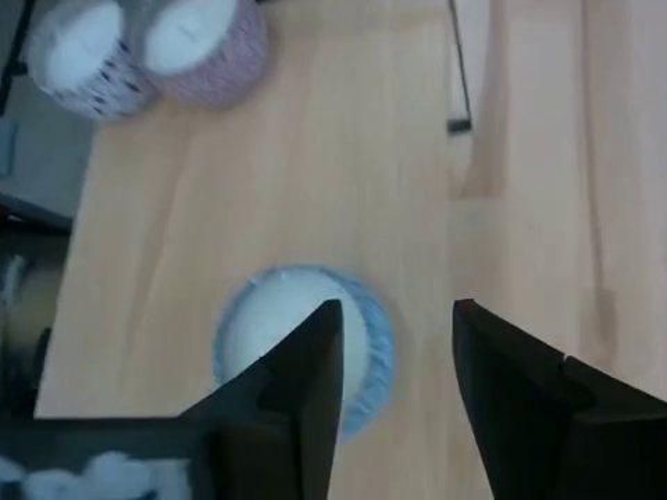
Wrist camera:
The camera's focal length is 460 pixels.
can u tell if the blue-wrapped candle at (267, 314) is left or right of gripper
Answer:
left
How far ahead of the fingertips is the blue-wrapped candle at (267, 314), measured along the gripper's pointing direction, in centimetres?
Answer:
3.7 cm
